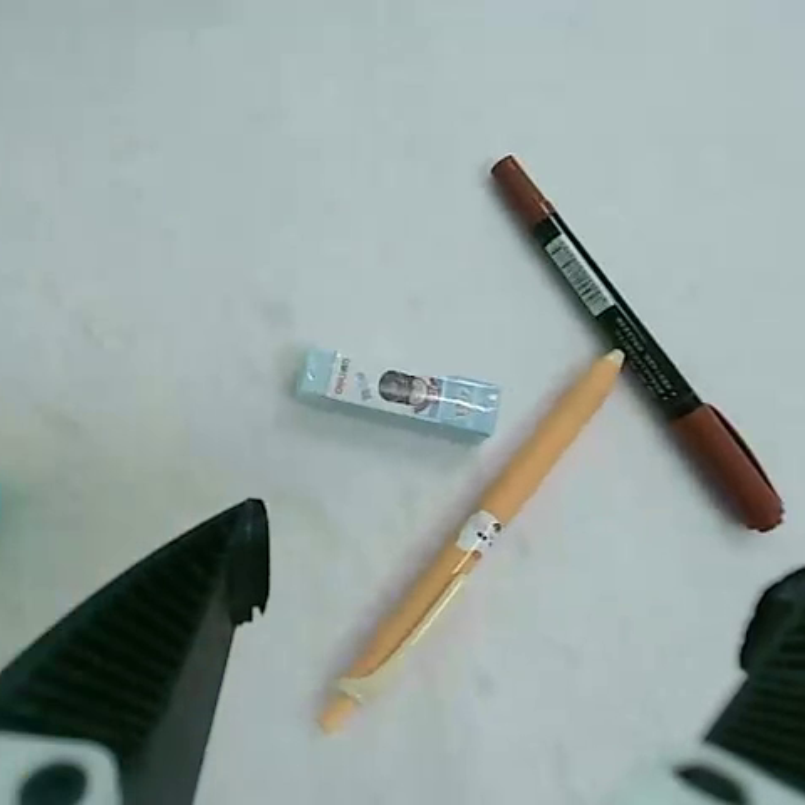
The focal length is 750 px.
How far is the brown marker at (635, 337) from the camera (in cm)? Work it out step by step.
True size ≈ 13.0 cm
Endpoints: (505, 156), (772, 527)
Size in the image = sqrt((772 - 505)^2 + (527 - 156)^2) = 457 px
Depth = focal length * true size / size in the image = 750 * 13.0 / 457 = 21.3 cm
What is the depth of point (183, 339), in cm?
22.4
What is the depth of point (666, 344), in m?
0.224
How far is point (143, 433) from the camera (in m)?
0.219
